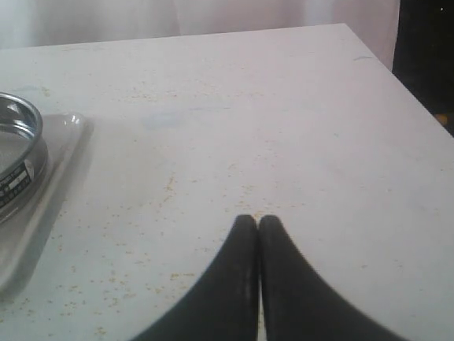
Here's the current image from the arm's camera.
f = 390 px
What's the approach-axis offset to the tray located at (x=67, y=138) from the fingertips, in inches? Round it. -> about 13 in
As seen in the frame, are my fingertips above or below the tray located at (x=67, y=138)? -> below
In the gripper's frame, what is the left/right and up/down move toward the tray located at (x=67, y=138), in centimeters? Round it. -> 21 cm to the left, 8 cm down
